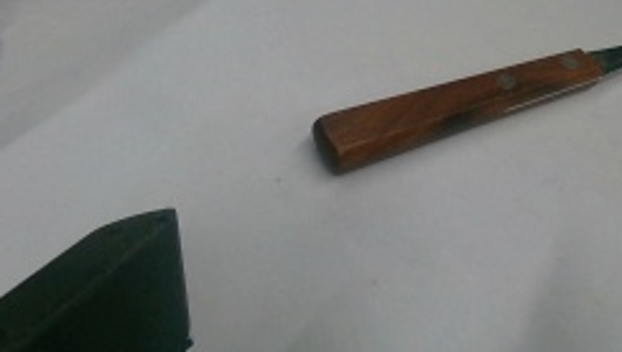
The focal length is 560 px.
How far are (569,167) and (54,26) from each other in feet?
0.554

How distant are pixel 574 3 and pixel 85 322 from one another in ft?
0.694

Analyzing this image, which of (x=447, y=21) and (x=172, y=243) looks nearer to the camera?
(x=172, y=243)

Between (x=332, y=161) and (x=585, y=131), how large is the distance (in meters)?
0.082

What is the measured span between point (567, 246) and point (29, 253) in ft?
0.441

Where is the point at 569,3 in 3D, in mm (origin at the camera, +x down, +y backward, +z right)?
(-70, -210, 104)

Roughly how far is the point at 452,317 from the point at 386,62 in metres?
0.093

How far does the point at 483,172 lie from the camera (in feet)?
0.514

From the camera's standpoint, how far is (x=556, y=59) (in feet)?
0.565

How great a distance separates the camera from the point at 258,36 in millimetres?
193

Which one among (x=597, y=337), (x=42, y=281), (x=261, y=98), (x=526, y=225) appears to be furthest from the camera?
(x=261, y=98)

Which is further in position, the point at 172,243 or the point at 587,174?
the point at 587,174

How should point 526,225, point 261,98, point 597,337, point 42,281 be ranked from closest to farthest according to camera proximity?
point 42,281 < point 597,337 < point 526,225 < point 261,98

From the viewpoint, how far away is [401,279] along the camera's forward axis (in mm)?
136

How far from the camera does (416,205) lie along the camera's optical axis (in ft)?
0.490

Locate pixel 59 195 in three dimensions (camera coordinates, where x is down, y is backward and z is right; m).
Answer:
(0.005, -0.152, -0.062)

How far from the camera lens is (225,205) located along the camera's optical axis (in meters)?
0.150

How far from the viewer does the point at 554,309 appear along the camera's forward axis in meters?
0.130

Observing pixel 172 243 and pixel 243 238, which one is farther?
pixel 243 238

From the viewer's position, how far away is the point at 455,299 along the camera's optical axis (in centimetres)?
13.2

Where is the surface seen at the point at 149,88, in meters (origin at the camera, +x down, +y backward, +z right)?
(-0.026, -0.177, -0.047)

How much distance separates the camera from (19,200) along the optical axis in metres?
0.151

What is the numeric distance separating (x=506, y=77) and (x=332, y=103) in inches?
2.15
